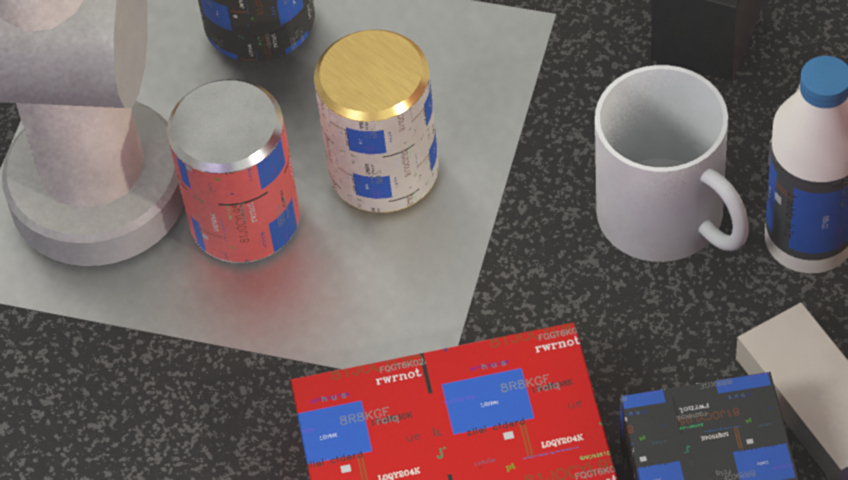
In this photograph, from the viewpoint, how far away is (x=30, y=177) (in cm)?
172.9

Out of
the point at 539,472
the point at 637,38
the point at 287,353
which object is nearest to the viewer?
the point at 539,472

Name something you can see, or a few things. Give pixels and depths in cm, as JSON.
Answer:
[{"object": "bottle", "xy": [810, 171], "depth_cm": 159.8}, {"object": "can", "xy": [234, 170], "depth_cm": 163.3}]

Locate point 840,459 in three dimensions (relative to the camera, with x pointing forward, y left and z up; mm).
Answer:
(1582, -253, -133)

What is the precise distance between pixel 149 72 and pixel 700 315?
42.8 centimetres

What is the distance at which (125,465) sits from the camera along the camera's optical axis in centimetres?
164.2

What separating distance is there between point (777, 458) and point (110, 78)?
0.460 meters

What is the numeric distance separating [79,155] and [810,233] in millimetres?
468

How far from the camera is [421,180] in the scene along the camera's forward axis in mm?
1721

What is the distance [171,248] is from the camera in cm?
173.2

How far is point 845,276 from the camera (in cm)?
168.6

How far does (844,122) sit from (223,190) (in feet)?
1.279

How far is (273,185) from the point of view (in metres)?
1.666

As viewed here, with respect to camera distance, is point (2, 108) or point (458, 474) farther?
point (2, 108)

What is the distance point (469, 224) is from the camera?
172.7 centimetres

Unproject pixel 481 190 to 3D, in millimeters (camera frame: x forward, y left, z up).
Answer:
(1742, -38, 33)

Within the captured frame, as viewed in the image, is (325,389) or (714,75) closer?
(325,389)

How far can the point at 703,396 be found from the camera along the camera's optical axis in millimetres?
1572
